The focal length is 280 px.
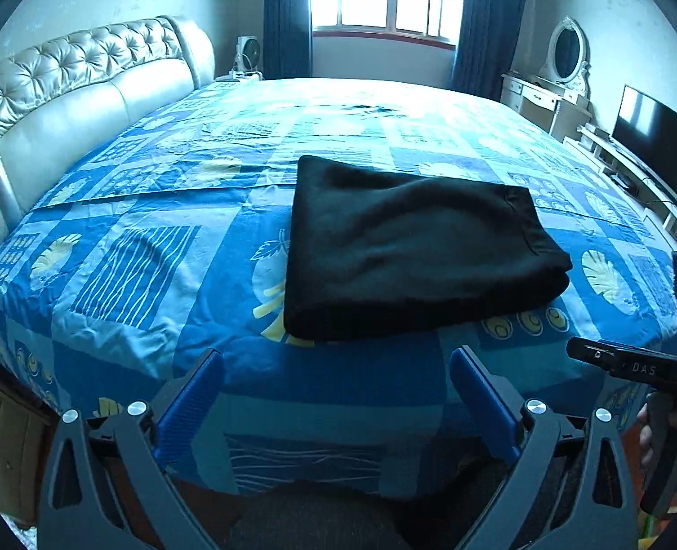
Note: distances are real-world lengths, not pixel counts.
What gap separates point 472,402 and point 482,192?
0.274m

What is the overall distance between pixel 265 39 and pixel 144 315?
10.058ft

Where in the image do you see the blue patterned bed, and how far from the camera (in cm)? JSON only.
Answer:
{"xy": [135, 268], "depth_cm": 26.6}

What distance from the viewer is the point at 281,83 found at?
1.160 meters

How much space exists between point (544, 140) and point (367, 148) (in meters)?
0.890

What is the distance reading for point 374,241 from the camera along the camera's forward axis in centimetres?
23.7

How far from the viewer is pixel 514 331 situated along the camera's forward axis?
225 mm

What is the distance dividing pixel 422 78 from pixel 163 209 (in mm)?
3115

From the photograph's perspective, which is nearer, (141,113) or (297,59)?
(141,113)

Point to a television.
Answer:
(652, 133)

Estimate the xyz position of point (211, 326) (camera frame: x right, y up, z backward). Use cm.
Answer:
(-11.0, -4.5, -22.1)

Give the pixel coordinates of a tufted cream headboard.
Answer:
(82, 88)

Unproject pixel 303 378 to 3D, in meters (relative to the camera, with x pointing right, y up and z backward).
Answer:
(-0.026, -0.078, -0.198)

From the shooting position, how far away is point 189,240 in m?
0.301

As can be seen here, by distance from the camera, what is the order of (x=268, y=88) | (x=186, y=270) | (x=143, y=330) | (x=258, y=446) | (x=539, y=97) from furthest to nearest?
(x=539, y=97)
(x=268, y=88)
(x=186, y=270)
(x=143, y=330)
(x=258, y=446)

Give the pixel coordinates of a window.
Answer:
(382, 8)

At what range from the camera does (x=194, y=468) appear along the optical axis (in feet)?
0.497

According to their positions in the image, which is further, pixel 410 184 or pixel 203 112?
pixel 203 112

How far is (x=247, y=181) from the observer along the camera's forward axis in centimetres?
40.2

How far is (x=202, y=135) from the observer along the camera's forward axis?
0.589 metres

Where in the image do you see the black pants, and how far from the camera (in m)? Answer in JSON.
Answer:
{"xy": [409, 255], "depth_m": 0.225}

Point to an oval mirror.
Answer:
[562,48]

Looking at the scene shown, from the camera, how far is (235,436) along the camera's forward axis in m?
0.168
